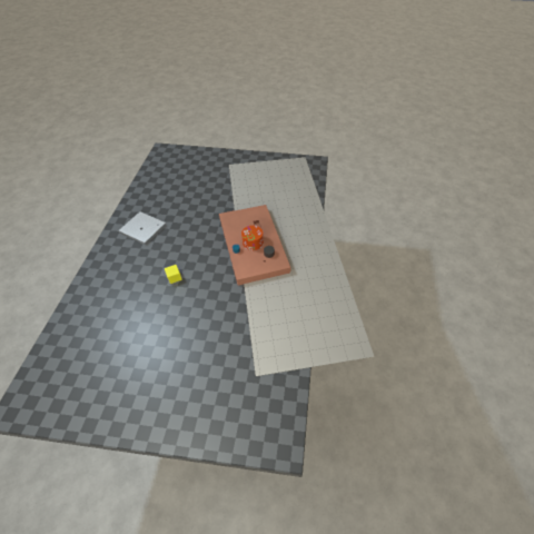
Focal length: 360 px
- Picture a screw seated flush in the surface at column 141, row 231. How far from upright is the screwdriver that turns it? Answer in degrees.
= 0
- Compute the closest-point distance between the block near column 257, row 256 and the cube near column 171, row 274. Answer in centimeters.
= 11.8
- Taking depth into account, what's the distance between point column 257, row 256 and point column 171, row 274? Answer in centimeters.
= 19.5
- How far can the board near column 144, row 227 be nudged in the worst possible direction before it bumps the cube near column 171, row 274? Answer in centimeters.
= 11.6
